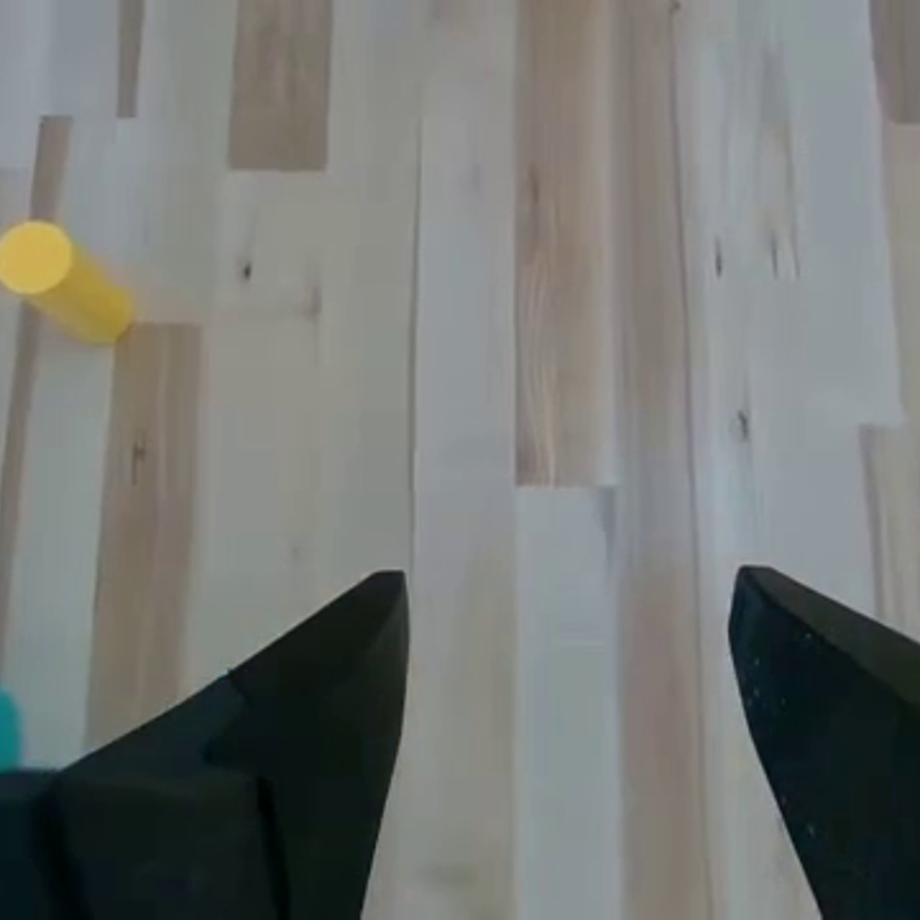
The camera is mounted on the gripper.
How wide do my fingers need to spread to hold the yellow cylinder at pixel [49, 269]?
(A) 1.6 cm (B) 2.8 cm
(B) 2.8 cm
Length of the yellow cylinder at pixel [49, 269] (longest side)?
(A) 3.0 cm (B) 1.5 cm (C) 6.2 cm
(C) 6.2 cm
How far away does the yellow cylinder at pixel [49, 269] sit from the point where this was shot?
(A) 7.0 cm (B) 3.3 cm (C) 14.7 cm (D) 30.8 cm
(D) 30.8 cm
